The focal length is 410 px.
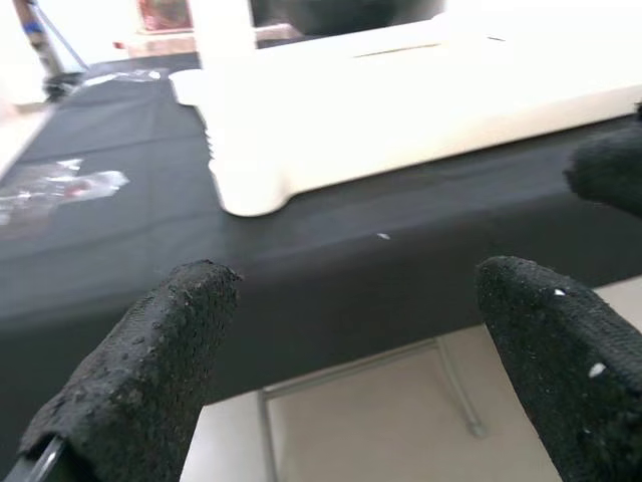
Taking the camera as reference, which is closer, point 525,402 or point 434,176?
point 525,402

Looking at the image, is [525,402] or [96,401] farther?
[525,402]

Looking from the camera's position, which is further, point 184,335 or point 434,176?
point 434,176

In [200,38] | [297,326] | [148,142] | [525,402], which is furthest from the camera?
[148,142]

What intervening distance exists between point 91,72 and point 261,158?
0.71m

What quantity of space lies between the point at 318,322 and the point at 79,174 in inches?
11.91

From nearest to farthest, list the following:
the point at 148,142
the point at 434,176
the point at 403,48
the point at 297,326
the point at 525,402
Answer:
the point at 525,402
the point at 297,326
the point at 434,176
the point at 148,142
the point at 403,48

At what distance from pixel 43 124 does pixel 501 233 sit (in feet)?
1.97

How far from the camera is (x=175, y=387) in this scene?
0.07 metres

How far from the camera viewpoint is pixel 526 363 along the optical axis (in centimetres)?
7.9

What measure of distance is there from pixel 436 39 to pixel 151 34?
909 mm

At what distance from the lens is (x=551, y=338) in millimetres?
71

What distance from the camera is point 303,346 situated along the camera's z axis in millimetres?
317

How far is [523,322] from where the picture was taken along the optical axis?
0.261 feet

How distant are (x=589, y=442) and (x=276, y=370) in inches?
10.99

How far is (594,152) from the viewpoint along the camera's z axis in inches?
5.07

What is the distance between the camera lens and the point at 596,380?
6.0cm

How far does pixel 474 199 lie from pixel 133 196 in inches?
11.89

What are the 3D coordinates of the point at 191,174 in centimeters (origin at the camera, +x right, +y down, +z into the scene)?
(-13.4, -6.9, 40.4)

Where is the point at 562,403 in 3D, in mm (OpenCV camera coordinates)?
(40, 27, 69)

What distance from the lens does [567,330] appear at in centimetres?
6.7

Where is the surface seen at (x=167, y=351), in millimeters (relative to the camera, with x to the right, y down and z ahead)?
(-26, 18, 66)

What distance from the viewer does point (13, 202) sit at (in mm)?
374
